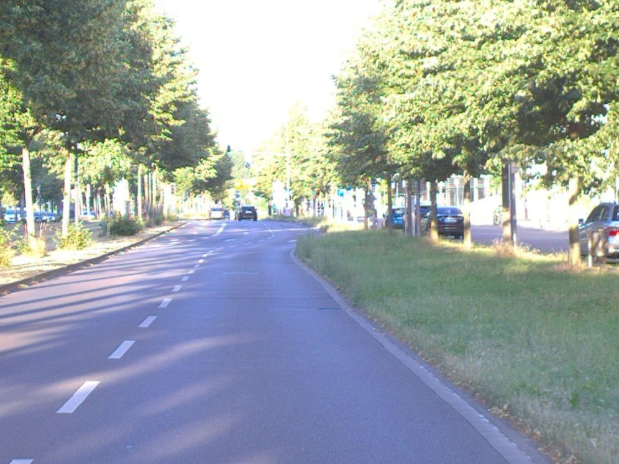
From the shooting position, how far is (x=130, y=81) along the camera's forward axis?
60874mm

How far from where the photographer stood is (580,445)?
1220cm

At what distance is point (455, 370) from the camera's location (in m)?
19.2

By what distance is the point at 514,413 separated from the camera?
15.0 meters

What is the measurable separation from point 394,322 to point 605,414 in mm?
14117

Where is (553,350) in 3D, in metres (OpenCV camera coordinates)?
(2.32, 1.12, 20.26)

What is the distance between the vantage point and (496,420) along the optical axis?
48.6 feet

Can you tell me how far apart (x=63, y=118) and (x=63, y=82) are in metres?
8.04

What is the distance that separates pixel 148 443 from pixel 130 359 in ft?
25.0

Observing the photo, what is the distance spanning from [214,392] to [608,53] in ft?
46.4

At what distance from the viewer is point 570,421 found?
1342 centimetres

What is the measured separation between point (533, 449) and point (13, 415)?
410 cm

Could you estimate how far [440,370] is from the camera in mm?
19459

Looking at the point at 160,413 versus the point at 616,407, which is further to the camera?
the point at 160,413

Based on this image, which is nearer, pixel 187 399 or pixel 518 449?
pixel 518 449

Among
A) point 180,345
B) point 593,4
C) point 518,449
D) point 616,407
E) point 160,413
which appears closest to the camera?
point 518,449

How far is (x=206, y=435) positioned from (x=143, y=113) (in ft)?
182

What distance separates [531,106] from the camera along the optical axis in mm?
38901

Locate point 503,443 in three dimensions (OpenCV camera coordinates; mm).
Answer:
(1218, 1316, 13388)

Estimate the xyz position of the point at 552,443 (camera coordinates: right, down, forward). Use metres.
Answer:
(1.50, 1.30, 13.18)

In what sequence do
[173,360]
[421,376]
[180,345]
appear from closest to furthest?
[421,376] → [173,360] → [180,345]

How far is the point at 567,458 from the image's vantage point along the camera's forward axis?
40.8 ft

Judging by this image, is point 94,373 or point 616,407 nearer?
point 616,407
